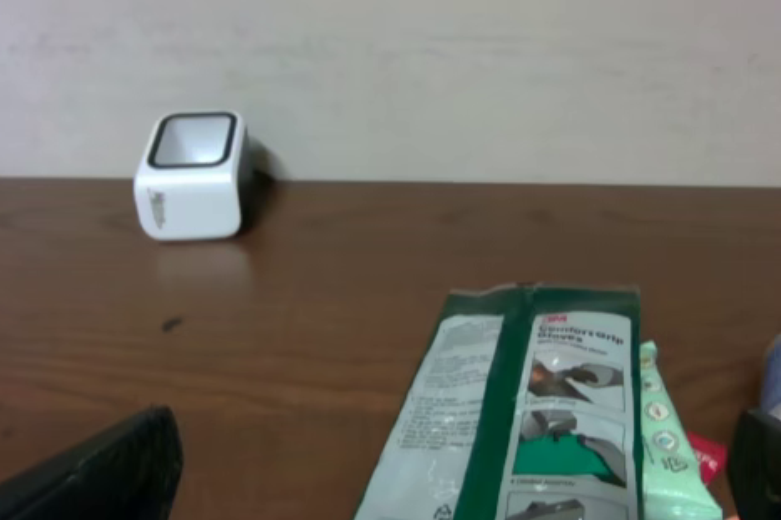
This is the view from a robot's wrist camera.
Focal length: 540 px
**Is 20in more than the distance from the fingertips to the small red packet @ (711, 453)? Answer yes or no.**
Yes.

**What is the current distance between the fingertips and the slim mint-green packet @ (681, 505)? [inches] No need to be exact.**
8in.

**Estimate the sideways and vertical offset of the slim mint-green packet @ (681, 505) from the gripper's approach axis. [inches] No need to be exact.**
Right: 4in; down: 5in.

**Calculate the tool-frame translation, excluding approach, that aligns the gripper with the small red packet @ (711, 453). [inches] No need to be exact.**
Right: 6in; down: 6in.

